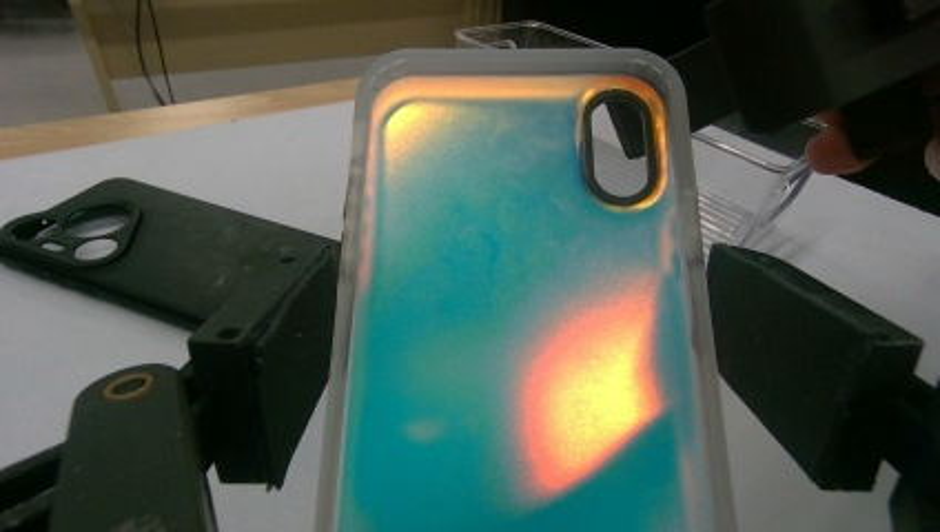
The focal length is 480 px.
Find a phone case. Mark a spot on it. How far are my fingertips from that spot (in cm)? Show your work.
Where the fingertips would meet: at (513, 274), depth ~ 11.2 cm
Phone case: at (524, 415), depth ~ 8.2 cm
Forward = object depth - fingertip depth = 8.2 - 11.2 = -3.0 cm
Right of the fingertips ~ -0.1 cm
Down from the fingertips ~ 2.3 cm
Total distance = sqrt(forward**2 + right**2 + down**2) = sqrt((-3.0)**2 + (-0.1)**2 + 2.3**2) = 3.8 cm
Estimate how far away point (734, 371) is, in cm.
9.1
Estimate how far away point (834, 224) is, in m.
0.349
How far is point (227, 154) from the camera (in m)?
0.334
